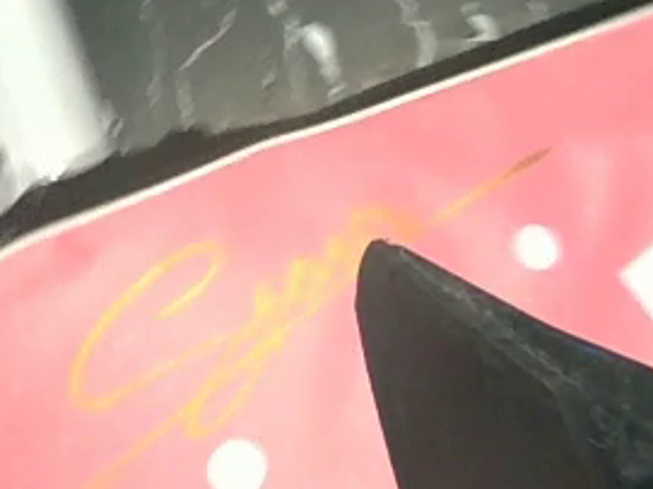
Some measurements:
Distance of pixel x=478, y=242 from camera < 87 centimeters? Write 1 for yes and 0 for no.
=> 1
